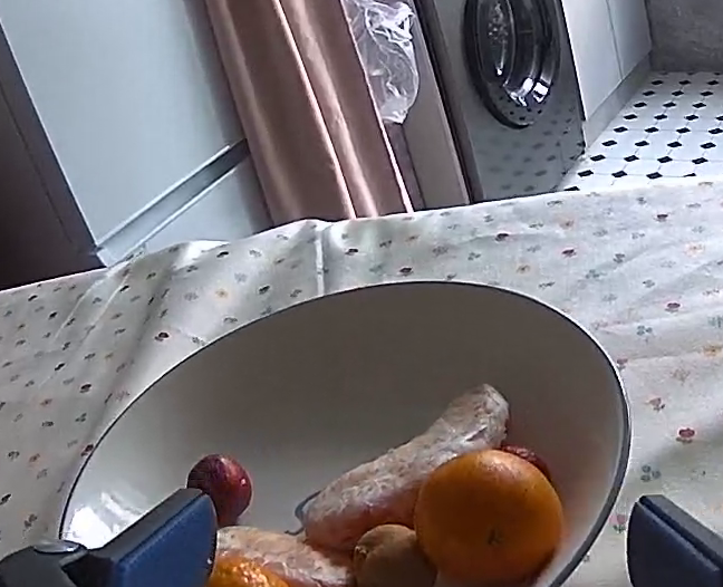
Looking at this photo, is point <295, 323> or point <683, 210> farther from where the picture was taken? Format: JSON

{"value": "point <683, 210>"}

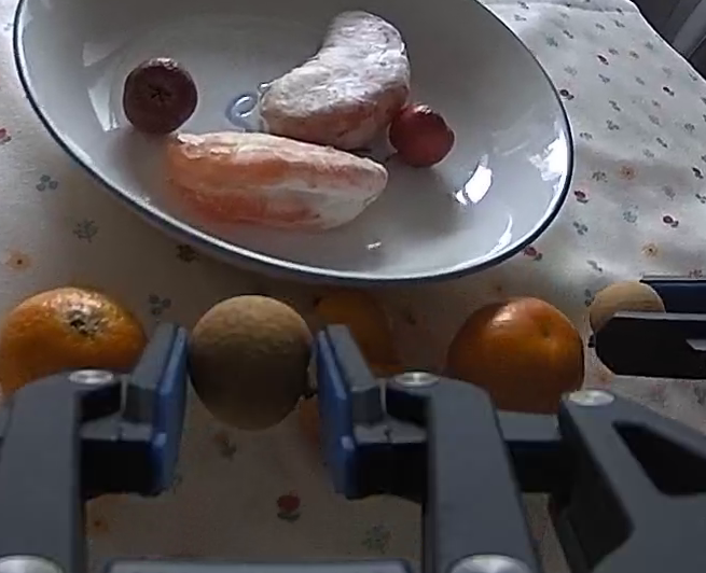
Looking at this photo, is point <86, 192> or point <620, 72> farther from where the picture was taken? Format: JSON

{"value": "point <620, 72>"}

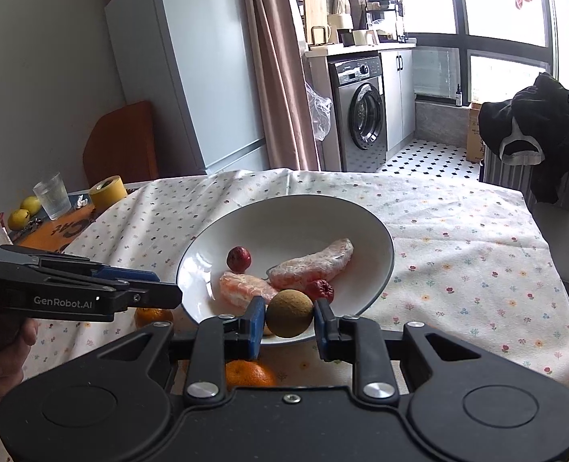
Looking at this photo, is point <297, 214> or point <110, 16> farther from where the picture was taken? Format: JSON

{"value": "point <110, 16>"}

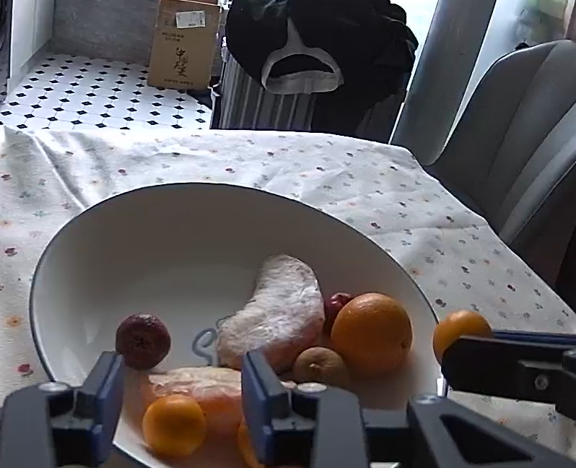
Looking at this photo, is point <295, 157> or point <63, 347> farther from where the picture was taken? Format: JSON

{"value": "point <295, 157>"}

